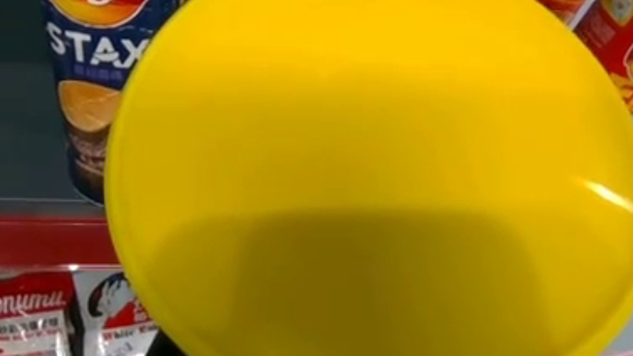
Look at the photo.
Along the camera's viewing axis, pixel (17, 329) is 661 mm out.
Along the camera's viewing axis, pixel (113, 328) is 695 mm out.
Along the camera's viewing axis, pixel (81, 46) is 265 mm out.
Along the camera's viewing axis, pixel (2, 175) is 363 mm out.
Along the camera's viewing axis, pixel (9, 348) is 655 mm out.
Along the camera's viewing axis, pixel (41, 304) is 677 mm out.
